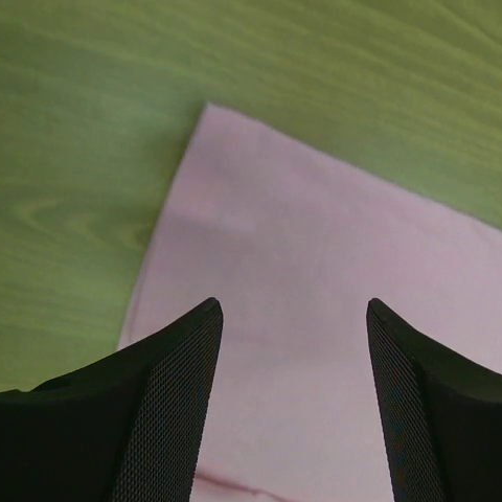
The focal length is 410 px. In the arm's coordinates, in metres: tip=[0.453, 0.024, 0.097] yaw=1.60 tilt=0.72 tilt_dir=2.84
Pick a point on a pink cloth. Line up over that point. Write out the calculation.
Pink cloth: pixel (272, 227)
Going straight down, the gripper lands at: (258, 264)
Offset right in the picture ≈ 0.009 m
Offset up in the picture ≈ 0.020 m
Picture right, in the arm's axes = (cos(yaw), sin(yaw)) = (cos(1.60), sin(1.60)) = (-0.029, 1.000)
Picture up, in the arm's axes = (-sin(yaw), cos(yaw)) = (-1.000, -0.029)
Move = offset right × picture right + offset up × picture up = 0.009 × (-0.029, 1.000) + 0.020 × (-1.000, -0.029) = (-0.020, 0.008) m
Goal = tip + move = (0.453, 0.024) + (-0.020, 0.008) = (0.433, 0.032) m
Distance to move = √((-0.020)² + 0.008²) = 0.022 m
Lined up to begin with (within 0.02 m)? 0.022 ≥ 0.02, so no
